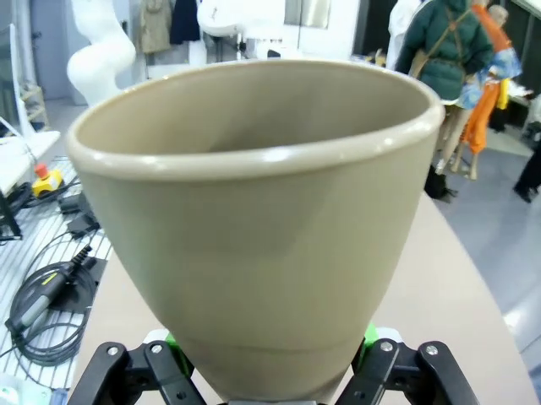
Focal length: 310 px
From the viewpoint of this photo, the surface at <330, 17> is 3.44 m away.
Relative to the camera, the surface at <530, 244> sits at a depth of 1.86 m.
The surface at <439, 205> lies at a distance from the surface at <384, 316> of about 2.14 m.
